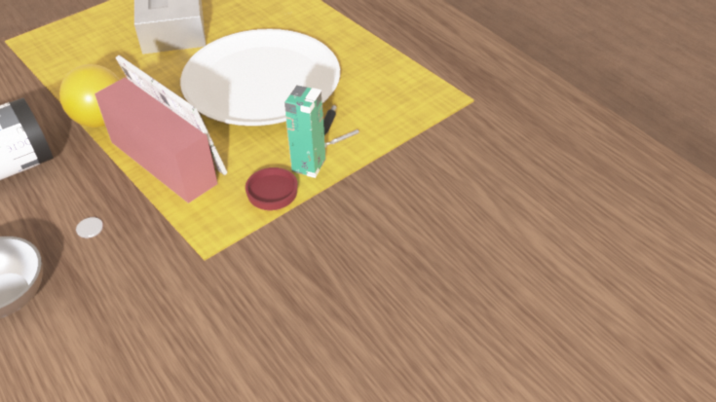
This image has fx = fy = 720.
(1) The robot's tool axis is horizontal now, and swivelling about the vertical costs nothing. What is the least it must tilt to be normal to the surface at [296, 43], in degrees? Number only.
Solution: 63
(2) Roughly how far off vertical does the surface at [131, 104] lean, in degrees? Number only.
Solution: 90
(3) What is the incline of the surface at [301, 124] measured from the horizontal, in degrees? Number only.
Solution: 90
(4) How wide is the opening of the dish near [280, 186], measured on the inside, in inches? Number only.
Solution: 2
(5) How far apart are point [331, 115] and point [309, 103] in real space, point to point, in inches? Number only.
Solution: 5
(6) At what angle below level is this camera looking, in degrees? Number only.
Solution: 46
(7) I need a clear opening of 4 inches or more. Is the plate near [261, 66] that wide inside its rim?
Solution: Yes
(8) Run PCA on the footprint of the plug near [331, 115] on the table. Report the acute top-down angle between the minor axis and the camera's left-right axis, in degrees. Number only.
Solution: 16
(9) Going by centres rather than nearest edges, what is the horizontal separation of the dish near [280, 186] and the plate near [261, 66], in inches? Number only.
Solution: 7
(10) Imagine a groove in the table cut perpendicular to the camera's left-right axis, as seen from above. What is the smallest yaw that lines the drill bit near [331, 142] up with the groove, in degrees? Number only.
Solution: 58
